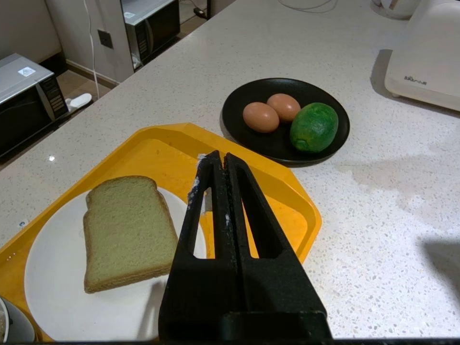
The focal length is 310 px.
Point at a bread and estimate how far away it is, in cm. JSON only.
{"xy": [130, 235], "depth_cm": 36.9}
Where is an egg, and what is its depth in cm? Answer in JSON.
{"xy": [262, 120], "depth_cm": 48.2}
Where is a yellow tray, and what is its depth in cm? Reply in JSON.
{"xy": [160, 151], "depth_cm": 48.9}
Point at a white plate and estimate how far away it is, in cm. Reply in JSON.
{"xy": [113, 314], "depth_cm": 33.1}
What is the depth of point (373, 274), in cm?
36.9
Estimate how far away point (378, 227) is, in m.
0.406
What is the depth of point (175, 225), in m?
0.387
